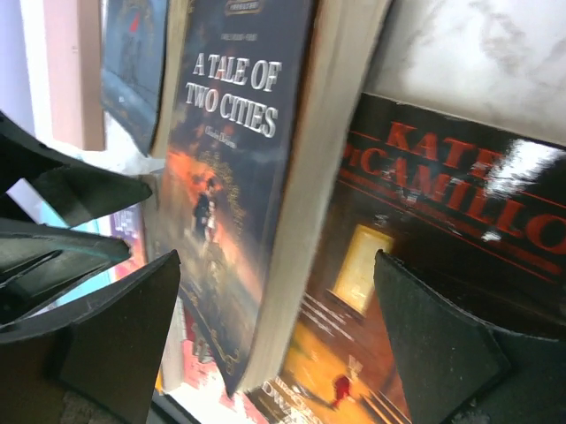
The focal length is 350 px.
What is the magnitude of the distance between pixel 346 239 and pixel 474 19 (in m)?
0.100

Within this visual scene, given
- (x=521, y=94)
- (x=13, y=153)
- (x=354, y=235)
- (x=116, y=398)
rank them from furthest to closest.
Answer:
(x=13, y=153) > (x=354, y=235) > (x=521, y=94) > (x=116, y=398)

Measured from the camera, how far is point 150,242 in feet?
0.945

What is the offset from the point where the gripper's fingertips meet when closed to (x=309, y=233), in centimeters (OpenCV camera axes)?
(1.5, -1.1, 1.0)

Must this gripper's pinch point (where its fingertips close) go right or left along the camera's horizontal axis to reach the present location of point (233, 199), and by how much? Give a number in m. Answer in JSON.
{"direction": "left", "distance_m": 0.023}

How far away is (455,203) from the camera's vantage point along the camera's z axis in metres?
0.119

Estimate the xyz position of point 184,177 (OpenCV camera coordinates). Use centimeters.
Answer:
(-6.6, -2.4, 23.5)

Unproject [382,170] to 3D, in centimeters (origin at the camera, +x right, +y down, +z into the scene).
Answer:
(4.1, -1.7, 14.1)

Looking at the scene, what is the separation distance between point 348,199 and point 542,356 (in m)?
0.105

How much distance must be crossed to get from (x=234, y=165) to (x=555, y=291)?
0.465 feet

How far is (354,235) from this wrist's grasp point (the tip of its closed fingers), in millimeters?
36

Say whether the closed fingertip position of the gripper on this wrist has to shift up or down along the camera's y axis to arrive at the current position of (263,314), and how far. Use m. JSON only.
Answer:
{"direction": "down", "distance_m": 0.028}

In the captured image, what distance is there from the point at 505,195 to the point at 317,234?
0.256ft

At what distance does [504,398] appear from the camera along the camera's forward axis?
6.6cm

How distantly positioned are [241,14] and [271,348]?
17.1 centimetres

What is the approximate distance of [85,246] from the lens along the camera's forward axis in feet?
0.647

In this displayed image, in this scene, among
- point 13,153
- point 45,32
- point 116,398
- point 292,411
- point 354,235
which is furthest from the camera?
point 45,32

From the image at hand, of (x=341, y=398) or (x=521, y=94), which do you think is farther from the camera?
(x=341, y=398)

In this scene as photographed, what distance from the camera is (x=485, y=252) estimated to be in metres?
0.115

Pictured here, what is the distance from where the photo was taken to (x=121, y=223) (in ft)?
1.052

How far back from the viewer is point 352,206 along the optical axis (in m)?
0.154

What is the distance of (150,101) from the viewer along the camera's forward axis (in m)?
0.258

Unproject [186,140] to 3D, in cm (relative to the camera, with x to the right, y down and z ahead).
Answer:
(-6.4, -4.9, 23.1)

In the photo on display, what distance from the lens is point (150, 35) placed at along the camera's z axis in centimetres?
25.2

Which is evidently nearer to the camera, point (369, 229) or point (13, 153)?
point (369, 229)

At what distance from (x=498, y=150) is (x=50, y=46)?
0.601m

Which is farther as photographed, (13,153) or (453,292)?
(13,153)
